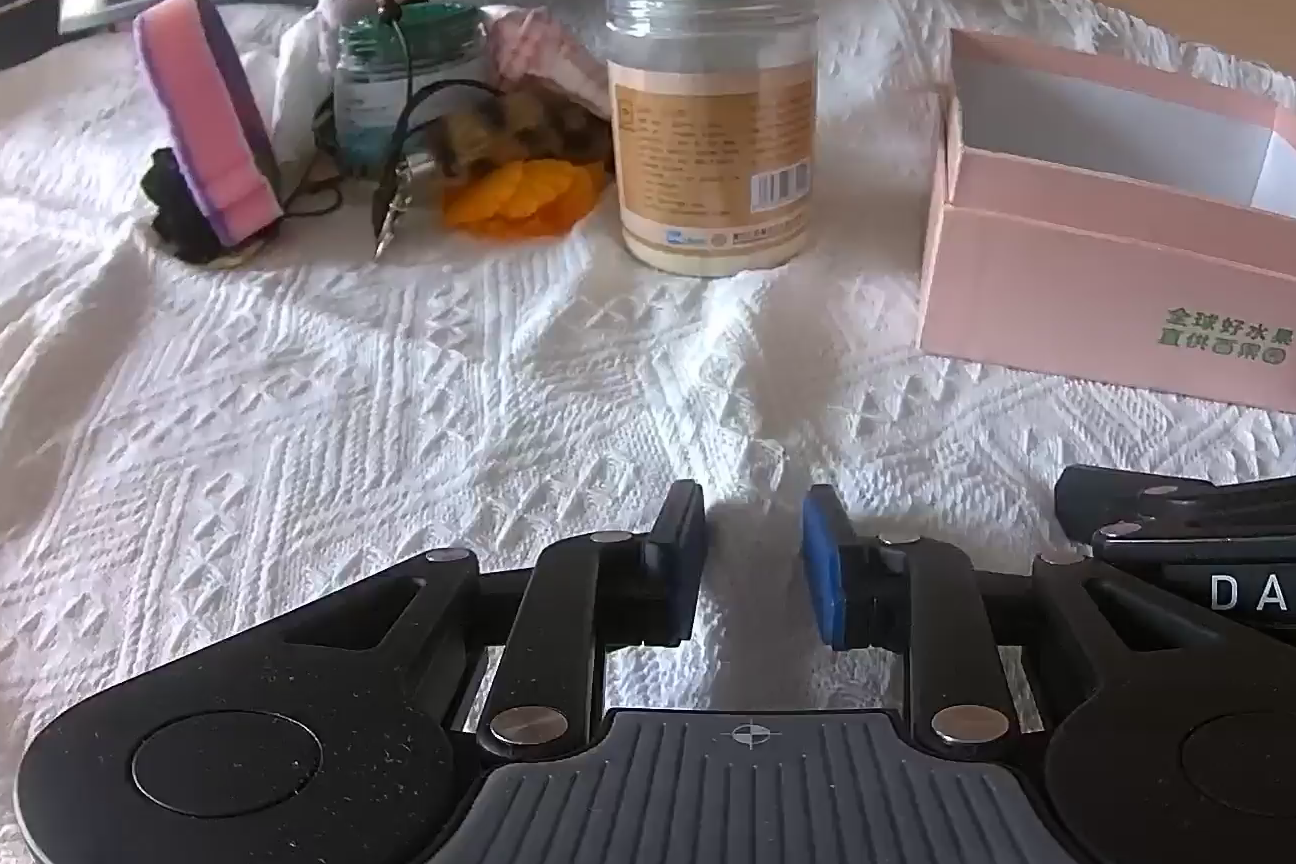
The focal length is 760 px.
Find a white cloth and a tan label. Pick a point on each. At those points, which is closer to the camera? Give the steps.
White cloth: pixel (176, 454), depth ≈ 17.1 cm
Tan label: pixel (715, 152), depth ≈ 24.2 cm
Compare the depths: 17.1 < 24.2
Closer to the camera: white cloth
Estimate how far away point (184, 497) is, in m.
0.160
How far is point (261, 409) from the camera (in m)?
0.192
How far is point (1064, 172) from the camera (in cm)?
19.4
